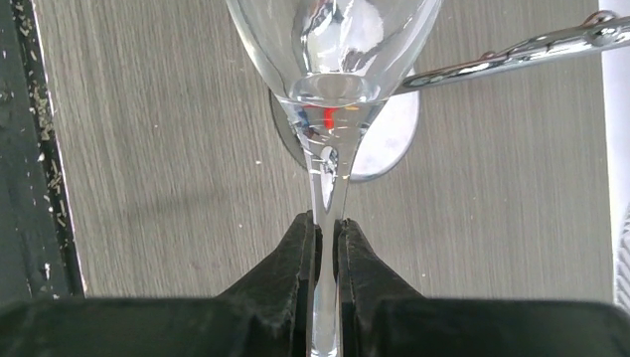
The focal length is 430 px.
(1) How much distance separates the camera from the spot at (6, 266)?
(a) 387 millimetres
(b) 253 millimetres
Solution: b
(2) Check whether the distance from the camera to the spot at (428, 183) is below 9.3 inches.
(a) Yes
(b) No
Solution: b
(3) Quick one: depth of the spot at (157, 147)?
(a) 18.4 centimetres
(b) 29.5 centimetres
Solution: b
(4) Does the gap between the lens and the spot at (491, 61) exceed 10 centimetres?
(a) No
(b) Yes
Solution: b
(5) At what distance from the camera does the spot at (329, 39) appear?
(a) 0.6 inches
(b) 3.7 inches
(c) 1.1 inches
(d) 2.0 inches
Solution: b
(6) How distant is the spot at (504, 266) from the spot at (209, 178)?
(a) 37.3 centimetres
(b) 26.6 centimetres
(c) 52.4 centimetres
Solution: a
